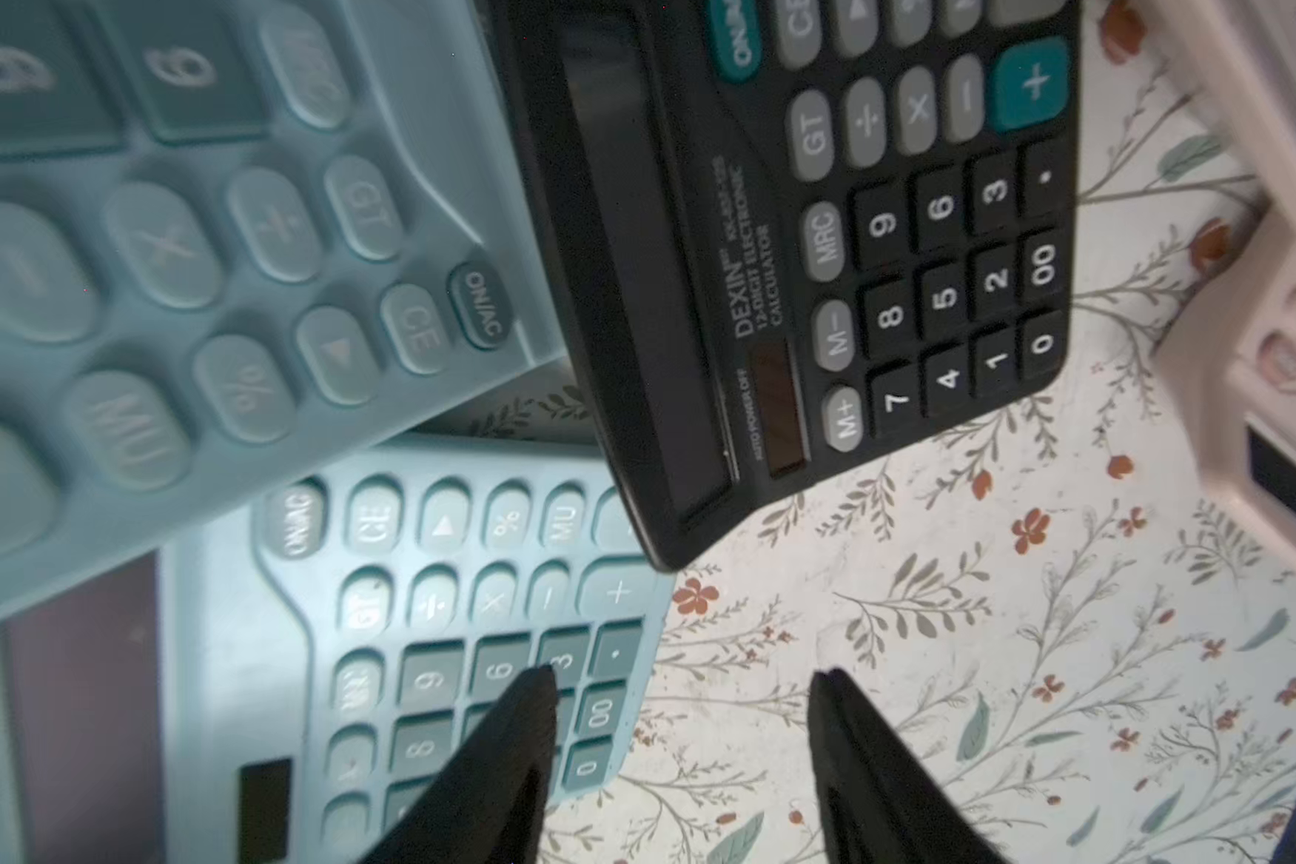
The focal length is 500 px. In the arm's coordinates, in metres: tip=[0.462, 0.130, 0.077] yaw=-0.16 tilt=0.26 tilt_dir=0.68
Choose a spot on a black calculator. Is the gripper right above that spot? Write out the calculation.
Black calculator: at (796, 149)
Where the gripper would land: (653, 512)
Offset right in the image ≈ 0.029 m
Offset up in the image ≈ 0.096 m
Image right, in the arm's axes = (cos(yaw), sin(yaw)) = (cos(-0.16), sin(-0.16)) = (0.987, -0.159)
Image up, in the arm's axes = (-sin(yaw), cos(yaw)) = (0.159, 0.987)
Move = offset right × image right + offset up × image up = 0.029 × (0.987, -0.159) + 0.096 × (0.159, 0.987) = (0.044, 0.090) m
Goal = tip + move = (0.462, 0.130) + (0.044, 0.090) = (0.506, 0.220) m
Distance to move = √(0.044² + 0.090²) = 0.100 m
Lined up (within 0.02 m)? 0.100 ≥ 0.02, so no
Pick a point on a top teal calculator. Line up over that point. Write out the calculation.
Top teal calculator: at (274, 282)
Where the gripper would land: (653, 512)
Offset right in the image ≈ -0.069 m
Offset up in the image ≈ 0.071 m
Image right, in the arm's axes = (cos(yaw), sin(yaw)) = (cos(-0.16), sin(-0.16)) = (0.987, -0.159)
Image up, in the arm's axes = (-sin(yaw), cos(yaw)) = (0.159, 0.987)
Move = offset right × image right + offset up × image up = -0.069 × (0.987, -0.159) + 0.071 × (0.159, 0.987) = (-0.057, 0.081) m
Goal = tip + move = (0.462, 0.130) + (-0.057, 0.081) = (0.405, 0.211) m
Distance to move = √((-0.057)² + 0.081²) = 0.099 m
Lined up already (within 0.02 m)? 0.099 ≥ 0.02, so no
